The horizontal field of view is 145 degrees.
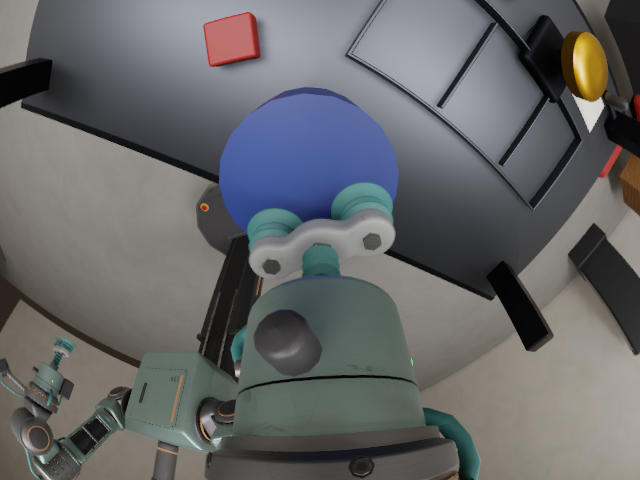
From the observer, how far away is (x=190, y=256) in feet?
5.989

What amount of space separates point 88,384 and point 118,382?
64.8cm

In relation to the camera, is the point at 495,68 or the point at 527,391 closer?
the point at 495,68

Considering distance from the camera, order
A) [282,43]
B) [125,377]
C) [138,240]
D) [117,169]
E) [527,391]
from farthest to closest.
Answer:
[125,377] > [527,391] > [138,240] > [117,169] > [282,43]

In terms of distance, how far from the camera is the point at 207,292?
2.090m

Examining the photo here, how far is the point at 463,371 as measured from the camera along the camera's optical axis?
141.14 inches

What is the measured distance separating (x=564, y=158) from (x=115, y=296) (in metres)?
3.613

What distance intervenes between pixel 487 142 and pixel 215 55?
24.16 inches

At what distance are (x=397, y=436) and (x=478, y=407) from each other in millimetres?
4759

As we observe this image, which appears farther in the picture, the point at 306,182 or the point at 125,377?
the point at 125,377

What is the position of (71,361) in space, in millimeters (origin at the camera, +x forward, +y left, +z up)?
(2702, 4681, -2289)

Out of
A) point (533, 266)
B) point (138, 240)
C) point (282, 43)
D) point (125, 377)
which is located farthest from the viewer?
point (125, 377)

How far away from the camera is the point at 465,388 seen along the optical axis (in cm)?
337.0

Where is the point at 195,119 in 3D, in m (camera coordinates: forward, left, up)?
(0.448, 0.263, 0.254)

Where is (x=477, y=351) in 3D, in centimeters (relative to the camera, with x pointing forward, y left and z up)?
(323.8, -252.2, -178.6)

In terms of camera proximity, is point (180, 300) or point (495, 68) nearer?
point (495, 68)

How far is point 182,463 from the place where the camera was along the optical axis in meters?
2.676

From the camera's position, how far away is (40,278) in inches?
80.74

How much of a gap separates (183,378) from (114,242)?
1.904 m

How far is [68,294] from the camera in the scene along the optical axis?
2.221 meters

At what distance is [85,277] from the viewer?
6.548 ft

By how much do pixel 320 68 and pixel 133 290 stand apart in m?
2.708

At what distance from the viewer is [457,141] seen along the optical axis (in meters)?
0.492
